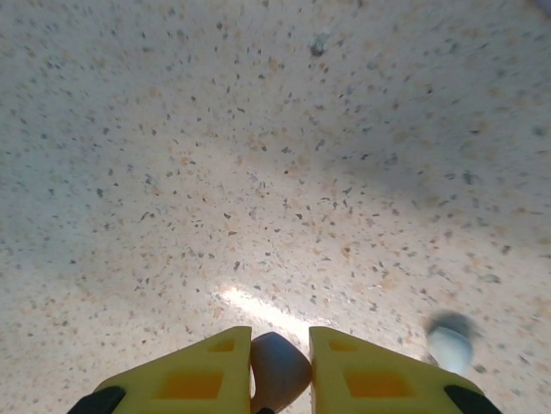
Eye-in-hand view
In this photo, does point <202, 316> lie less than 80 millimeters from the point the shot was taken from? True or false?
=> false
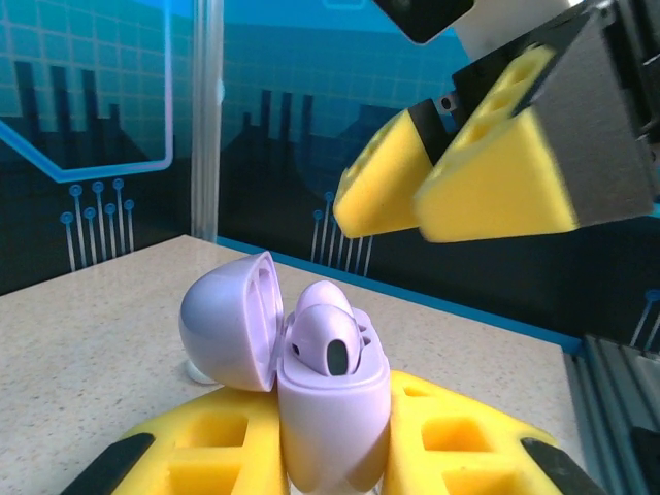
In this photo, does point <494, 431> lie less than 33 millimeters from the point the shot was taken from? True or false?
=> false
